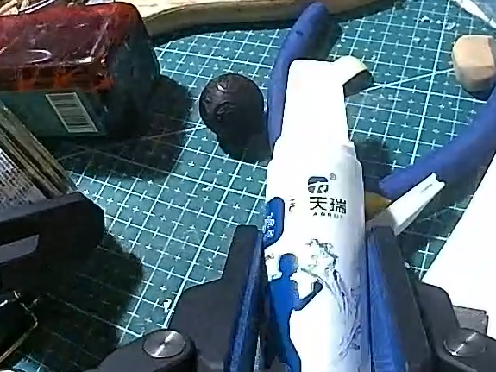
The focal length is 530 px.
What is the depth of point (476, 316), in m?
0.118
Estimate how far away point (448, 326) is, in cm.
8.5
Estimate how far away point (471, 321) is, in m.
0.117
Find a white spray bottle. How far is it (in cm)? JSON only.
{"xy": [317, 366], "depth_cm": 9.2}
